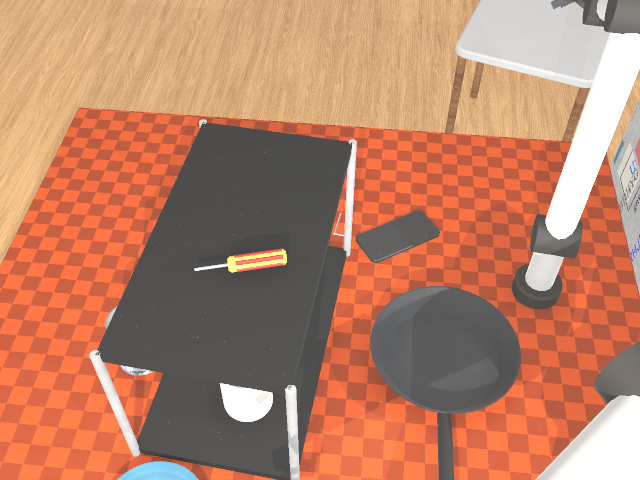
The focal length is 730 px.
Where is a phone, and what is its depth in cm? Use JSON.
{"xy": [397, 236], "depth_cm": 136.8}
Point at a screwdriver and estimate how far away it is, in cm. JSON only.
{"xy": [252, 261], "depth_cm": 95.8}
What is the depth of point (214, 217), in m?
1.04
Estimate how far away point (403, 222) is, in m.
1.39
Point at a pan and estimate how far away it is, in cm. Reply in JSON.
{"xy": [445, 356], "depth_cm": 120.2}
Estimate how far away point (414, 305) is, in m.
1.25
